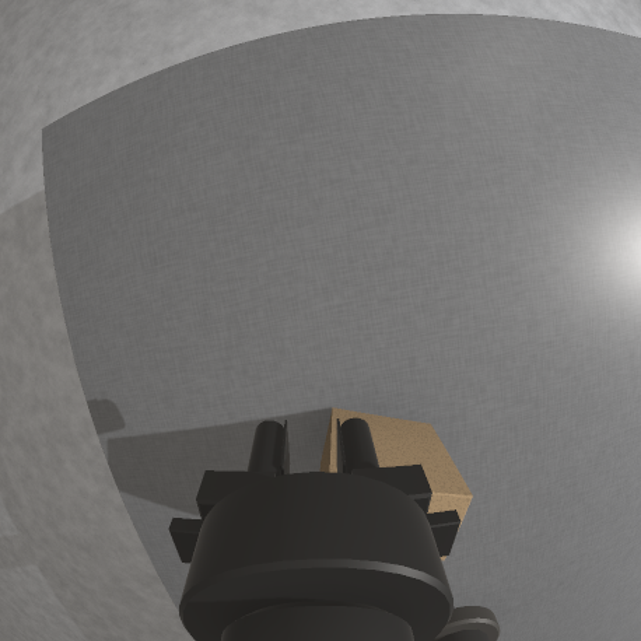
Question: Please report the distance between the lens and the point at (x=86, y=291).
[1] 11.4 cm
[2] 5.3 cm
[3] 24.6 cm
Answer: [3]

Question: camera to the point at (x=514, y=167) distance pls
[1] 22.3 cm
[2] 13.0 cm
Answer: [1]

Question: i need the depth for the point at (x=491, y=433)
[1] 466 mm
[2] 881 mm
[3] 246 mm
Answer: [3]

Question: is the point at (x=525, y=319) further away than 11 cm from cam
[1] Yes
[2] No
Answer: [1]

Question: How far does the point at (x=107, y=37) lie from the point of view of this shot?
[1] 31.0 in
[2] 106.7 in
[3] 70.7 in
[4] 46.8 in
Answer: [1]

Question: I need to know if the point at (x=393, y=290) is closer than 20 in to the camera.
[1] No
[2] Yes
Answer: [2]

